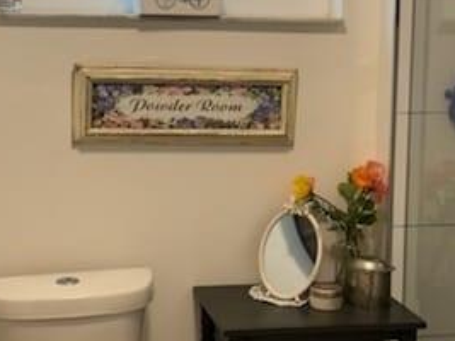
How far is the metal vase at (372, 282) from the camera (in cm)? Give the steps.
Endpoints: (368, 256), (368, 309)
Actual span ≈ 12.6 cm
Span in the image = 309 − 256 = 53 px
Focal length ≈ 960 px
Depth = focal length × actual span ÷ span in the image = 960 × 12.6 ÷ 53 = 228.2 cm
